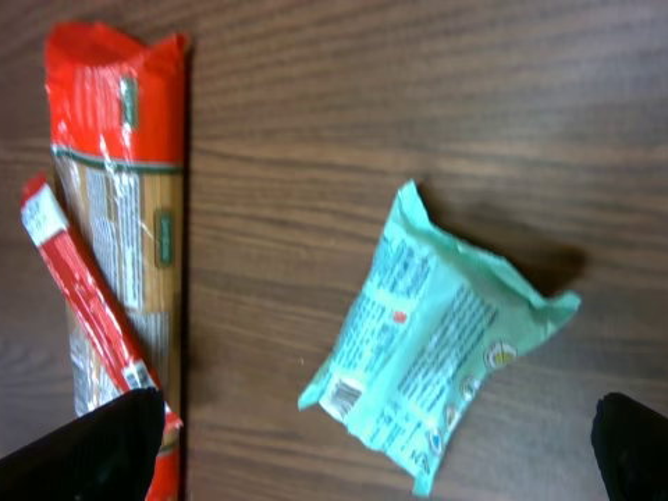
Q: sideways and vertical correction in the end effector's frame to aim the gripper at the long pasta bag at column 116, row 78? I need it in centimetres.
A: To line the gripper up with the long pasta bag at column 116, row 78 in its own frame, it should move 12.8 centimetres to the left and 5.6 centimetres up.
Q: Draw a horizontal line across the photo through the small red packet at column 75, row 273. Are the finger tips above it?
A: No.
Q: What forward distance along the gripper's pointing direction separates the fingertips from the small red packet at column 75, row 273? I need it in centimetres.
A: 14.5 centimetres.
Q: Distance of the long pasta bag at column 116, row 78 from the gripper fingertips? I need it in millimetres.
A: Distance is 211 millimetres.
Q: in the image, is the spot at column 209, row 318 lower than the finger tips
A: No.
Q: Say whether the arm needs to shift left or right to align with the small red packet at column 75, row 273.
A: The small red packet at column 75, row 273? left.
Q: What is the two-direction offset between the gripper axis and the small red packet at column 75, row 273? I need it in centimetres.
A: It's 16.8 centimetres to the left and 4.3 centimetres down in the gripper's frame.
